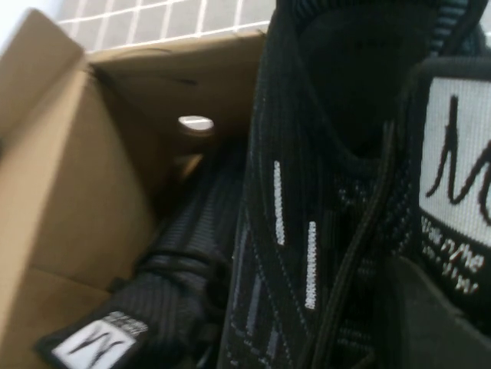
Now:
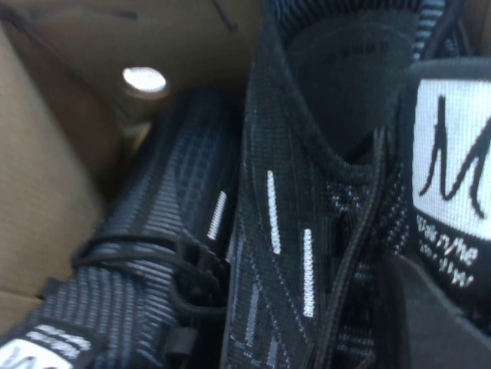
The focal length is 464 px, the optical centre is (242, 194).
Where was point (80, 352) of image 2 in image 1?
[140, 332]
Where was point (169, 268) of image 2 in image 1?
[202, 279]
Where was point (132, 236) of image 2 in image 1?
[178, 252]
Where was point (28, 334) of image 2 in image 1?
[105, 317]
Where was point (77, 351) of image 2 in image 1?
[139, 332]
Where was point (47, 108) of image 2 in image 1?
[121, 146]
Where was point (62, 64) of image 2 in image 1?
[135, 112]
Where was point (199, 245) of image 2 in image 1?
[226, 263]
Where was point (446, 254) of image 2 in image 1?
moved
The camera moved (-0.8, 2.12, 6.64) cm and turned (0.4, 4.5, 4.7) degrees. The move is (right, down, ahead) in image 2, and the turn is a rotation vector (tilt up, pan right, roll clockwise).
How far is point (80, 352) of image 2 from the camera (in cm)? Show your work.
Same point in image 1: (140, 332)
Lens distortion: small
With the camera's turn undone = (140, 332) rotated by (-0.4, -4.5, -4.7) degrees = (113, 348)
Shift in x = 113 − 80 = 33 px
Pixels from centre = 113 − 242 = -129 px
Depth = (focal length × move right − pixels from centre × move ahead) / shift = (464 × (-0.8) − (-129) × 6.64) / 33 = (-371.2 − (-856.56)) / 33 = 485.36 / 33 = 14.7 cm
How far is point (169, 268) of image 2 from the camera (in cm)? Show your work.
Same point in image 1: (202, 279)
Lens distortion: small
With the camera's turn undone = (202, 279) rotated by (-0.4, -4.5, -4.7) degrees = (172, 288)
Shift in y = 288 − 268 = 20 px
Pixels from centre = 288 − 194 = 94 px
Depth = (focal length × move down − pixels from centre × move ahead) / shift = (464 × 2.12 − 94 × 6.64) / 20 = (983.68 − 624.16) / 20 = 359.52 / 20 = 18.0 cm
